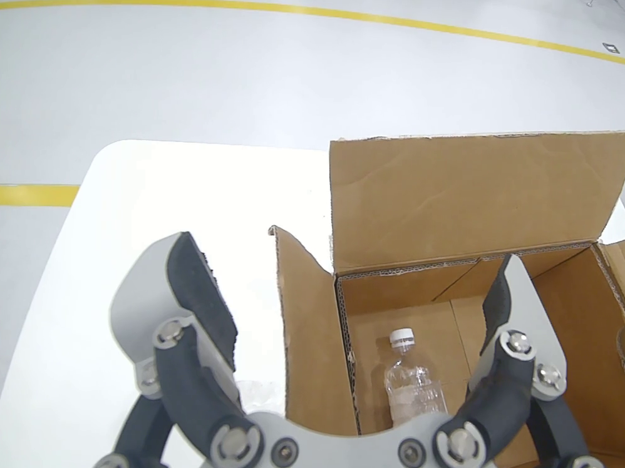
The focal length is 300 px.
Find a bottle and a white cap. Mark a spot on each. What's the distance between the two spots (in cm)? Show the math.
Bottle: pixel (413, 394), depth ≈ 37.6 cm
White cap: pixel (402, 336), depth ≈ 37.4 cm
Offset across the image ≈ 7.6 cm
Depth offset = 37.6 - 37.4 = 0.2 cm
Straight-line distance = sqrt(offset across the image^2 + depth offset^2) = sqrt(7.6^2 + 0.2^2) = 7.6 cm
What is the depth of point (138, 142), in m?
0.51
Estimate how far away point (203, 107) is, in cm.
135.3
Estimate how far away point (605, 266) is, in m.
0.32
